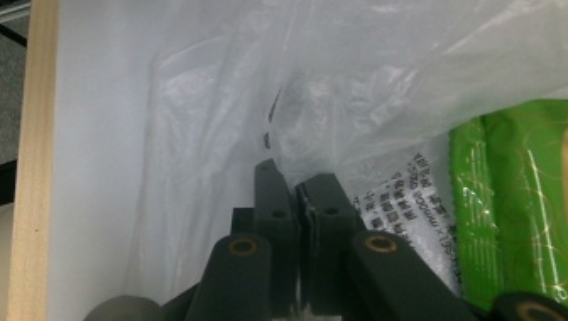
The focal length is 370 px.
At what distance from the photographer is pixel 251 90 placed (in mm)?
120

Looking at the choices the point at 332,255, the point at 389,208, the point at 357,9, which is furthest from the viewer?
the point at 357,9

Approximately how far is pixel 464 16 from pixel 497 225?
66mm

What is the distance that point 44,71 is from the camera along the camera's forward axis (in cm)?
16.6

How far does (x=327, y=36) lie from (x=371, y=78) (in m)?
0.022

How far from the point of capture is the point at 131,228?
124 millimetres

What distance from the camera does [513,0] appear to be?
118 millimetres

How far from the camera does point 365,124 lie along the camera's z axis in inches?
4.35

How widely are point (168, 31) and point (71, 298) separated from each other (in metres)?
0.106

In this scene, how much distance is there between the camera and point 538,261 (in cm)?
9.7

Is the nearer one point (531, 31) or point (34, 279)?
point (531, 31)

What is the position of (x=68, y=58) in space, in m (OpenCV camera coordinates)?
(-0.094, -0.045, 0.153)

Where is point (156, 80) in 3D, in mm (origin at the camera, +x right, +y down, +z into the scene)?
(-48, -30, 136)

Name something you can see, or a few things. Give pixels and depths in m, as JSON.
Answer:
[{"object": "green packet", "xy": [529, 217], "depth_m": 0.100}]

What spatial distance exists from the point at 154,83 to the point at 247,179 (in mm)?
58

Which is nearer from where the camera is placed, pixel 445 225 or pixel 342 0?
pixel 445 225

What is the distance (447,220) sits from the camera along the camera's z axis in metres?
0.097

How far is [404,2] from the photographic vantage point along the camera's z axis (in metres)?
0.124
